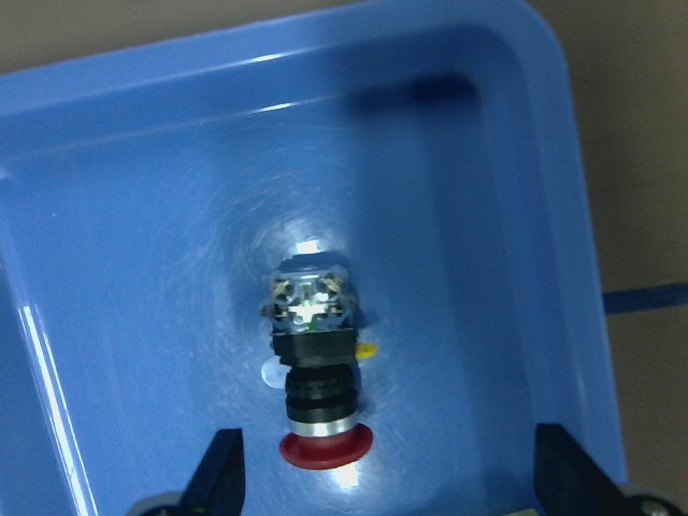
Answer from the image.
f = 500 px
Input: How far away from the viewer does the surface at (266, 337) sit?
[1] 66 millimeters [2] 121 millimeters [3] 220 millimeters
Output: 3
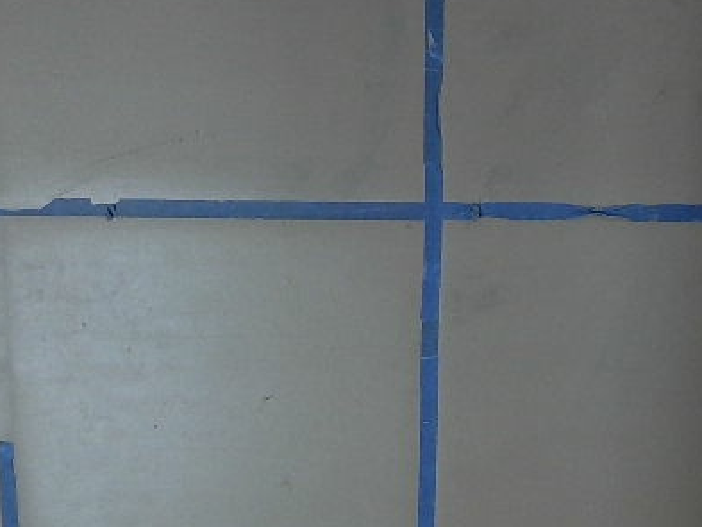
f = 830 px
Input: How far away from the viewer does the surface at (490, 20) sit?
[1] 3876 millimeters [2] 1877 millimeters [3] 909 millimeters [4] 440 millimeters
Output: 4
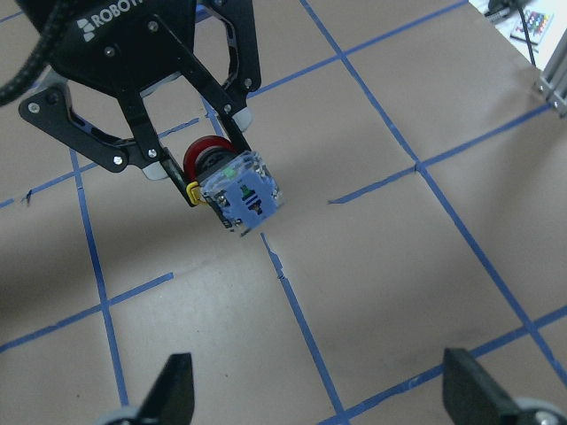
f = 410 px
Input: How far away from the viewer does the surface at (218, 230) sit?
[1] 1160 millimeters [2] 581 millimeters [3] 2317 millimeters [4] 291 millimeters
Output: 2
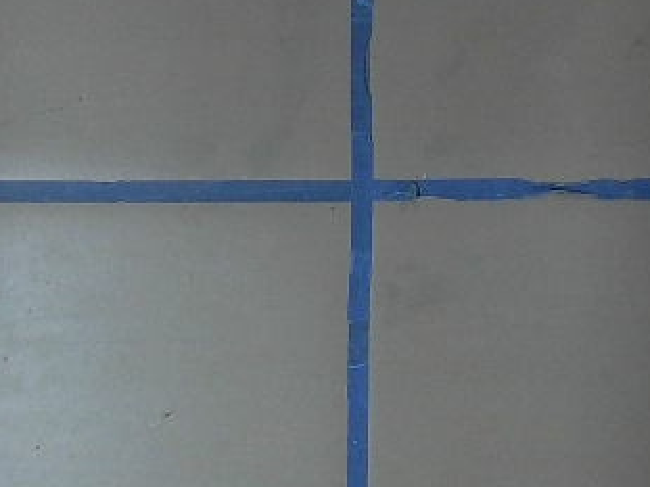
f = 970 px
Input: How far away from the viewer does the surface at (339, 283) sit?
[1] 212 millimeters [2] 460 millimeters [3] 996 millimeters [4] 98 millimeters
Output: 2
